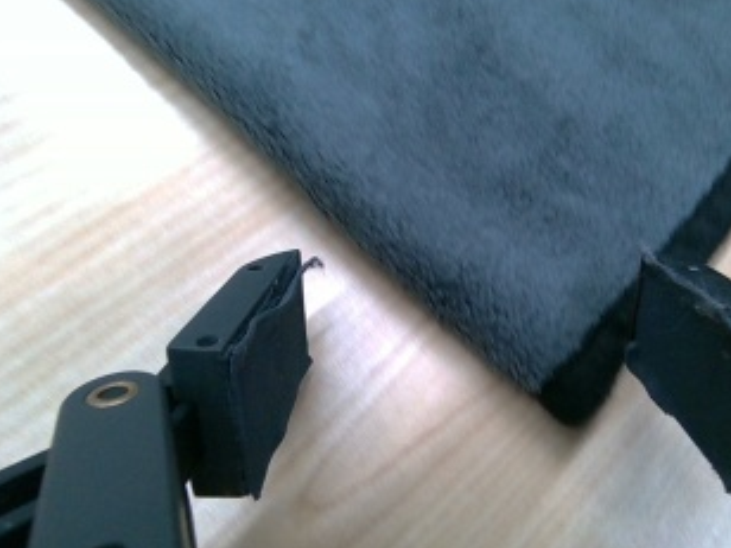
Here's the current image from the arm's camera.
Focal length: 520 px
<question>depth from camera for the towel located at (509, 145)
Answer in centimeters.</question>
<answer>12.0 cm or so.</answer>
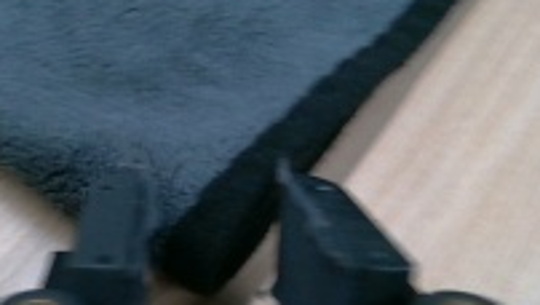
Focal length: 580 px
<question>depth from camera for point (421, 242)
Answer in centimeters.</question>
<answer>13.5 cm or so.</answer>
